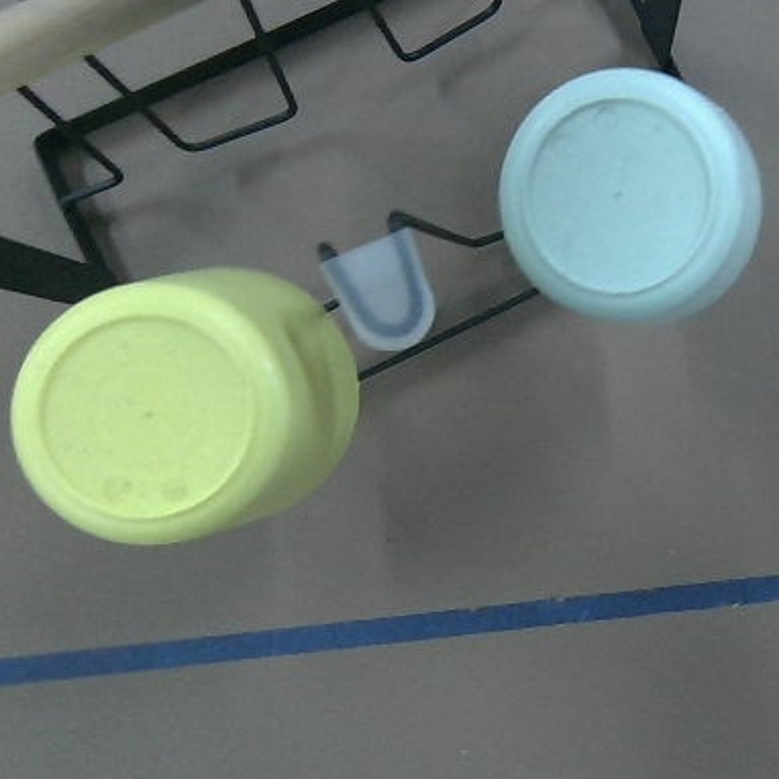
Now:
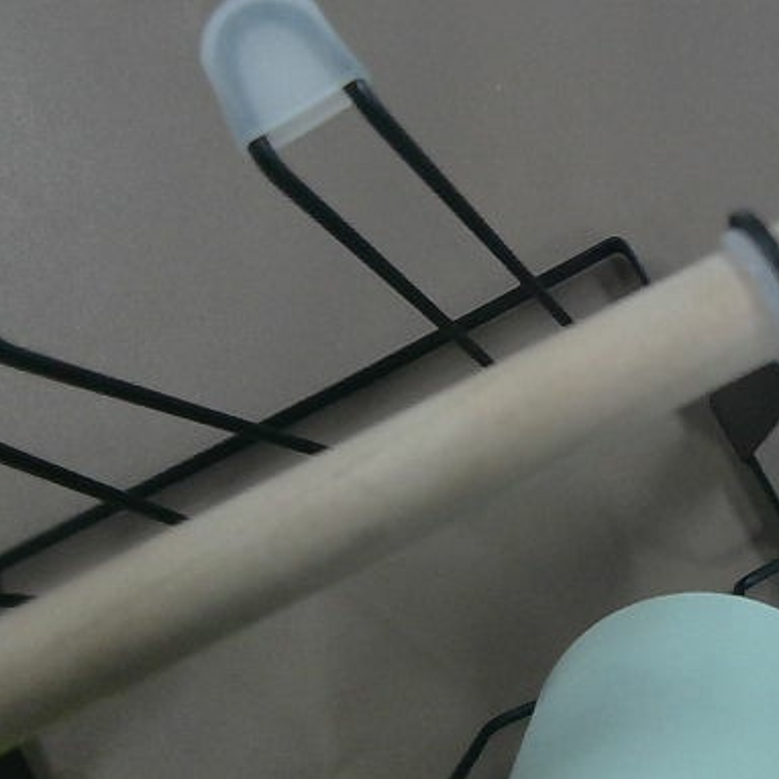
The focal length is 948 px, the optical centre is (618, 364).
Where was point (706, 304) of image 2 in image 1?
out of view
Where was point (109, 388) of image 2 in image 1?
hidden
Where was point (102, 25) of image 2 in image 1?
out of view
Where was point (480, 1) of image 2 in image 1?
out of view
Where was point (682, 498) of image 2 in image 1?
hidden
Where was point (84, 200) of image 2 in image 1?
out of view
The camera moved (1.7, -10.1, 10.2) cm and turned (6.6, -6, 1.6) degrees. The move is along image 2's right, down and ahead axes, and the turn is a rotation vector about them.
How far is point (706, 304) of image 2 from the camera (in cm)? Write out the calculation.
Match in image 1: out of view, so can't triangulate
Depth by eye ≈ 10.1 cm
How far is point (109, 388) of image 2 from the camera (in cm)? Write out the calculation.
Match in image 1: hidden, so can't triangulate
Depth by eye ≈ 29.1 cm
